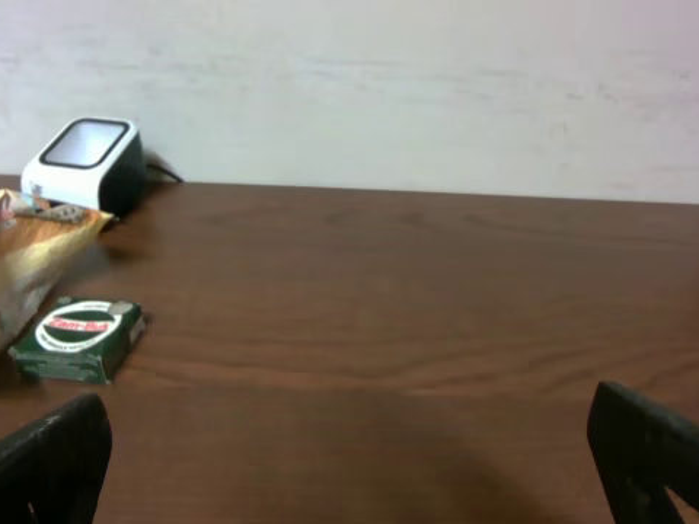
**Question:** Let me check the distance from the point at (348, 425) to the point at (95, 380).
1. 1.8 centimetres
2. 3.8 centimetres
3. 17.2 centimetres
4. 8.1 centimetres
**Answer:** 3

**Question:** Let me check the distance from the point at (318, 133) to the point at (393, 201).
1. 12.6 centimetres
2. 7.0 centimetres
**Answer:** 1

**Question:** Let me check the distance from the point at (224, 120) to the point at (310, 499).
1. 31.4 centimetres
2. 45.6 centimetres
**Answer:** 2

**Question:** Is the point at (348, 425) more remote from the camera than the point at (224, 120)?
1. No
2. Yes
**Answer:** 1

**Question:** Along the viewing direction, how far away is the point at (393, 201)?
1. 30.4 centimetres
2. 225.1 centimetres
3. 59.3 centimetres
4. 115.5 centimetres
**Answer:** 3

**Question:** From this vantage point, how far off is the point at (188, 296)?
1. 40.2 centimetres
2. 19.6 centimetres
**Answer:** 1

